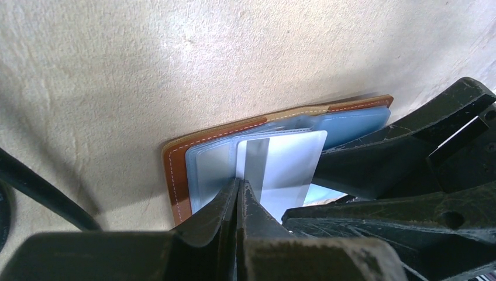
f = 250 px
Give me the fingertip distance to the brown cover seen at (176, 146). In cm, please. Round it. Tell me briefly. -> Around 5 cm to the brown cover.
